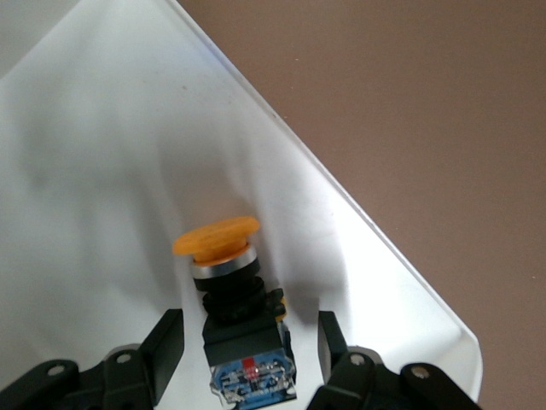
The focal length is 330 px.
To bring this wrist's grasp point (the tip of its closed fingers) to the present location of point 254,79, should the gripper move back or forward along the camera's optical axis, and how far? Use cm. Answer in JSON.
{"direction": "forward", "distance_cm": 19.4}

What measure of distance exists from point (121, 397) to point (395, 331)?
133 millimetres

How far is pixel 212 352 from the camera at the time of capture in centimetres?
13.8

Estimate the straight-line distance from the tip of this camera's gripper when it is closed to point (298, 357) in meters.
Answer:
0.03

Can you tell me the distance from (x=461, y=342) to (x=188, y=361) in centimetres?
13.9

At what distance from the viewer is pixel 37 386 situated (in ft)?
0.32

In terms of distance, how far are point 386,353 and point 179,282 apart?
11.3 centimetres

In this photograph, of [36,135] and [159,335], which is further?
[36,135]

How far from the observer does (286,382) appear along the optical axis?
0.461 feet

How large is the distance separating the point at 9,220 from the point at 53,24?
0.303ft

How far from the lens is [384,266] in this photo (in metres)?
0.17

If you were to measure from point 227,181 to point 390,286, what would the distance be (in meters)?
0.10

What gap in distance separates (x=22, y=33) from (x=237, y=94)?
0.10 metres

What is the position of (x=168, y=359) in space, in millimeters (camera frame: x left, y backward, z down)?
(44, -134, 62)

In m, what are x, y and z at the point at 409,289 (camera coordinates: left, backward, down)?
(-0.068, -0.166, 0.042)

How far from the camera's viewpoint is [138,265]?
0.16 m

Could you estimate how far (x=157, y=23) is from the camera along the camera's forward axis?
15.0cm

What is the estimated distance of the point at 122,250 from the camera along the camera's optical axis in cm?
16.2

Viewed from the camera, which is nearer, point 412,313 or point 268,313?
point 268,313

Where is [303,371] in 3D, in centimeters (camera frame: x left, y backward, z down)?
(-1.5, -17.2, 8.7)

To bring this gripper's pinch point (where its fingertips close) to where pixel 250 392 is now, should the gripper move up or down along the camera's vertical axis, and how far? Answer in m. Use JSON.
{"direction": "down", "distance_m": 0.020}

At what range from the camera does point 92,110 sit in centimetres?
15.2

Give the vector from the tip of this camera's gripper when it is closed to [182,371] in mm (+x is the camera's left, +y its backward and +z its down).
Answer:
(37, -5, 25)

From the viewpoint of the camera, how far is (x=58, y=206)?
0.16m

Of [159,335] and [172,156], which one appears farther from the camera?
[172,156]
